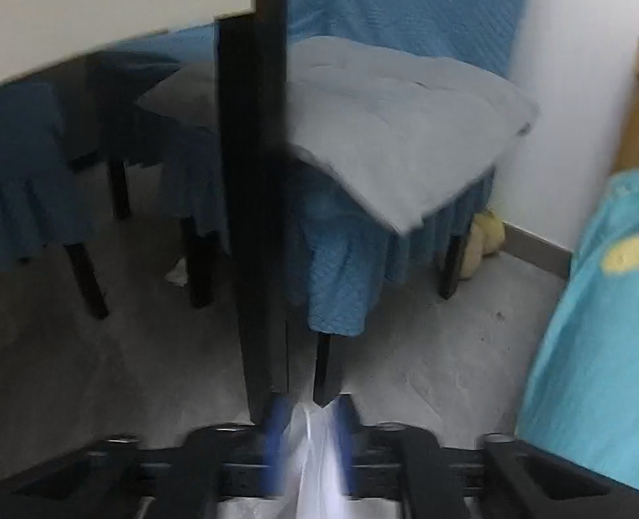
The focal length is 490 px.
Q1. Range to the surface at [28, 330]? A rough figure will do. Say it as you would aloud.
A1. Eighty centimetres

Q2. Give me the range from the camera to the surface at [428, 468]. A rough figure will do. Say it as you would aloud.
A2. Eight centimetres

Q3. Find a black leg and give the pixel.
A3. [258, 157]

